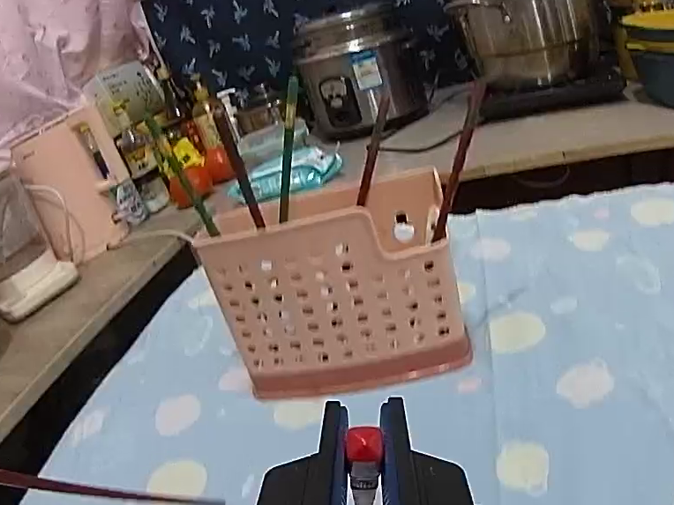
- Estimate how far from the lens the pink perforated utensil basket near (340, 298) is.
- 40.1 centimeters.
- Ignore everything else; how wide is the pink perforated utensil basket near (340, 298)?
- 18.2 centimeters.
